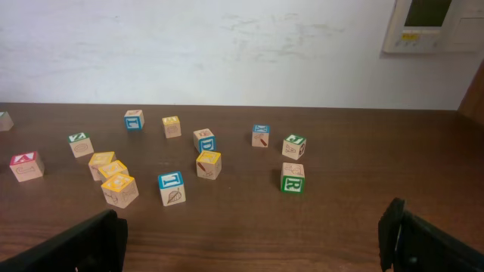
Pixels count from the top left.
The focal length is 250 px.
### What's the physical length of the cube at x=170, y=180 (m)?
approximately 0.041 metres

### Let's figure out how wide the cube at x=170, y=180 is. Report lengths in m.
approximately 0.029 metres

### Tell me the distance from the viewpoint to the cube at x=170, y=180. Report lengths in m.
approximately 0.324 metres

